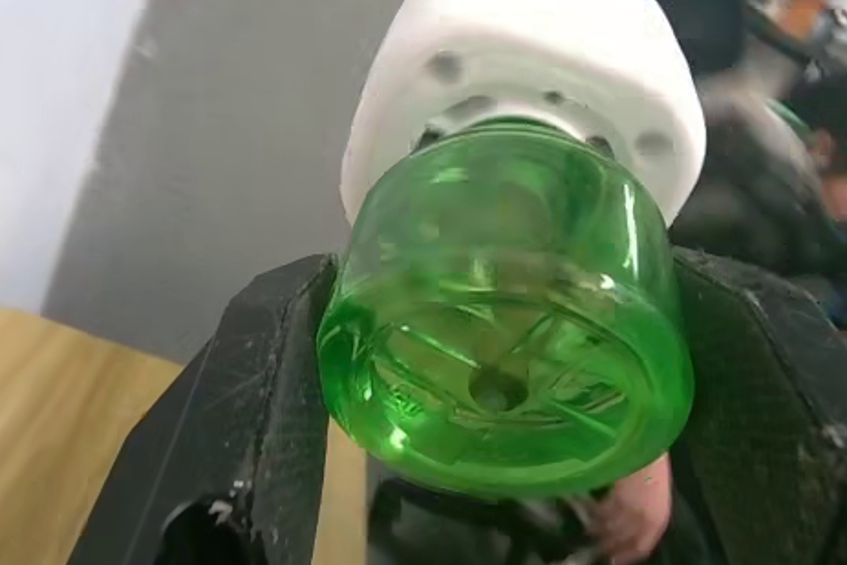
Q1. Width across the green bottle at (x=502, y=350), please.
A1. That'd be about 4.1 cm.

